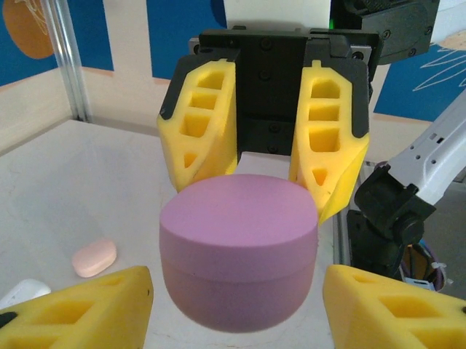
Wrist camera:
Tell me the width of the lilac charging case at pixel (238,233) in the real world. In centimeters, please.
=> About 4cm
